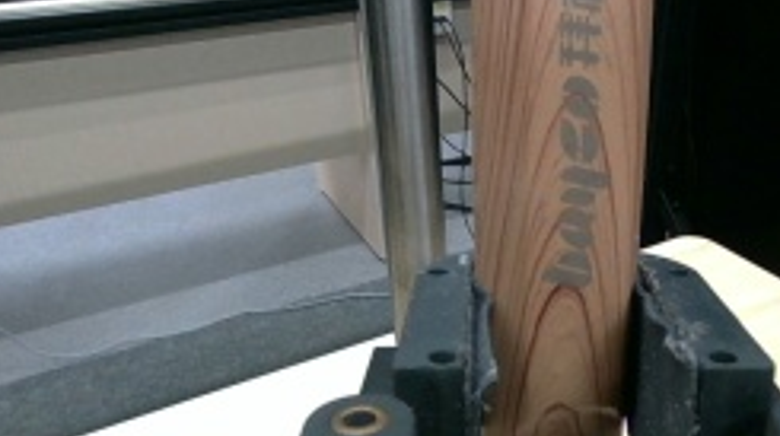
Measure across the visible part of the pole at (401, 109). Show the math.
Real size ≈ 1.7 cm
Edges: (372, 111), (435, 107)
Size in pixels = sqrt((435 - 372)^2 + (111 - 107)^2) = 63 px
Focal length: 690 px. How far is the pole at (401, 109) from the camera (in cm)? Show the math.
Distance from the camera = focal length * real size / size in pixels = 690 * 1.7 / 63 = 18.6 cm
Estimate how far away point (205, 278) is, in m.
1.746
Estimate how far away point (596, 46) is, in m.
0.086
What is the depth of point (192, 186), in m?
1.469
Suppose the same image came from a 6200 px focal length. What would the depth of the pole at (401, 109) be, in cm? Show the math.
Distance from the camera = focal length * real size / size in pixels = 6200 * 1.7 / 63 = 167.3 cm
